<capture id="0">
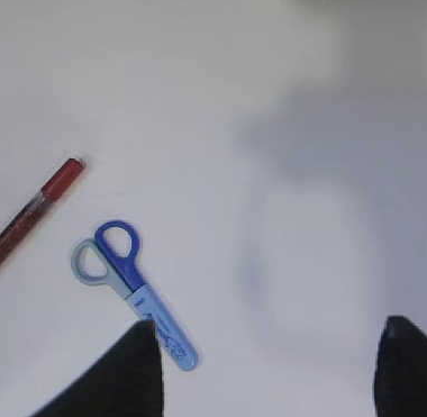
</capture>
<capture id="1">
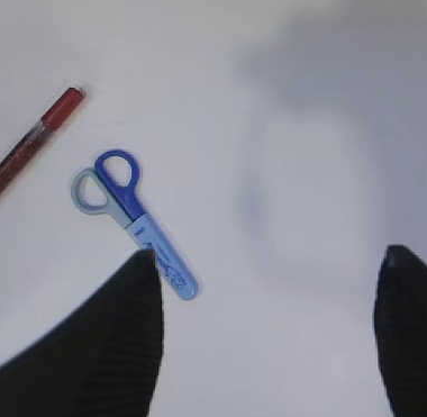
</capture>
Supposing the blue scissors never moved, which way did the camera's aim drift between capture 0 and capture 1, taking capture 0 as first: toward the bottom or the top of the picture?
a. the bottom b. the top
a
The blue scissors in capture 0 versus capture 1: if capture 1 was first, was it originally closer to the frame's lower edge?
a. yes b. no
b
